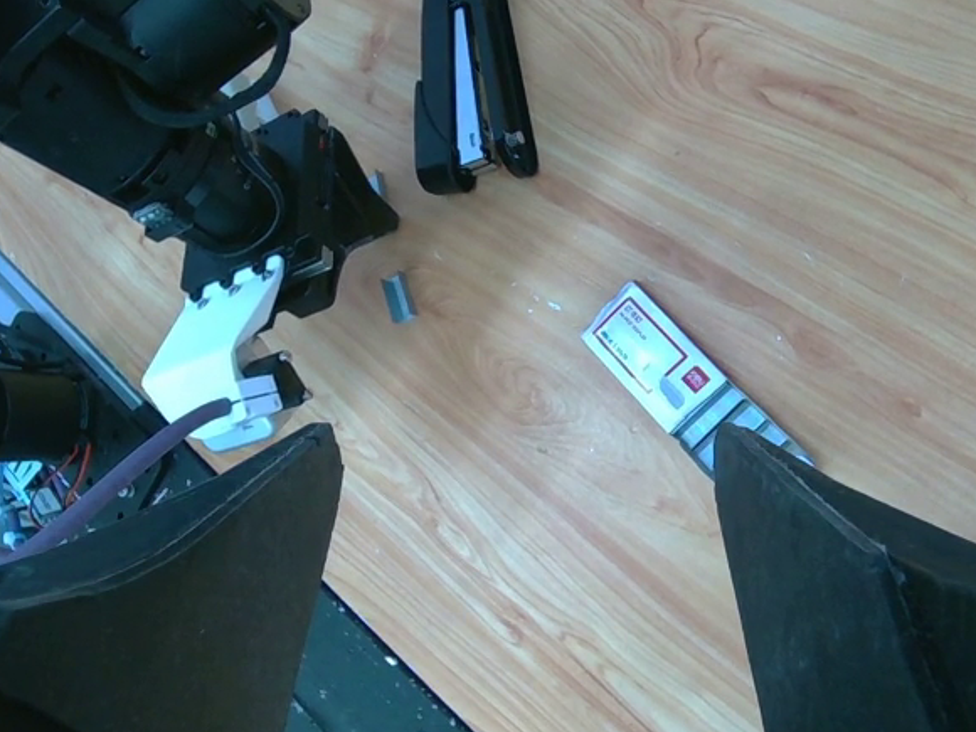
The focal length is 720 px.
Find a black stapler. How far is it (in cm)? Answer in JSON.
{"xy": [472, 103], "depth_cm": 39.1}
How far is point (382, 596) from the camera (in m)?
0.411
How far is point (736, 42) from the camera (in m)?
0.361
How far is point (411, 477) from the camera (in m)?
0.412
